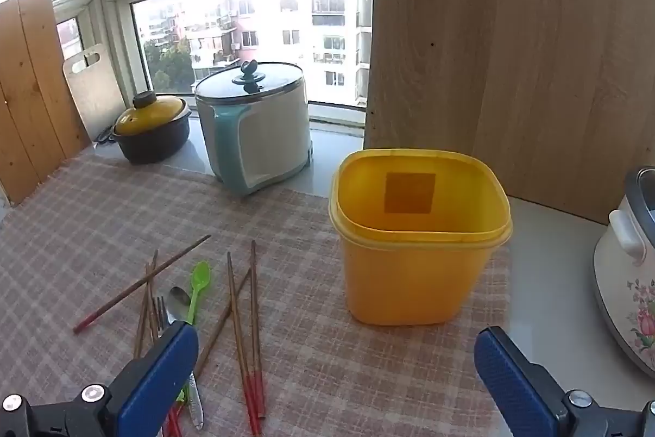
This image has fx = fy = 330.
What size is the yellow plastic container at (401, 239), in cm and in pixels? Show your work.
True size ≈ 16.8 cm
Opposite edges: (420, 149), (420, 324)
Size in pixels = 324 − 149 = 175 px
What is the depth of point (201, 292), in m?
0.358
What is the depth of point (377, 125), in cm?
51.1
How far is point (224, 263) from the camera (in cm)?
39.2
